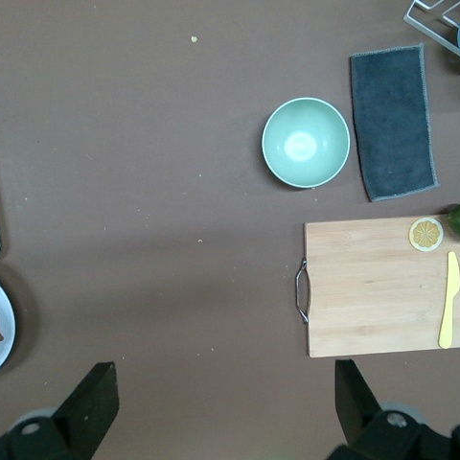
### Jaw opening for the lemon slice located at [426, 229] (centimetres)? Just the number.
5.8

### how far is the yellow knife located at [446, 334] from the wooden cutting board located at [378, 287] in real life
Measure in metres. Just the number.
0.152

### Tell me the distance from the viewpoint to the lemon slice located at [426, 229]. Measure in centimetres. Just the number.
62.2

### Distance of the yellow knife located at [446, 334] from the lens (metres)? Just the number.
0.648

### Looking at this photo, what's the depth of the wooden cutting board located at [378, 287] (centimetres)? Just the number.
63.6

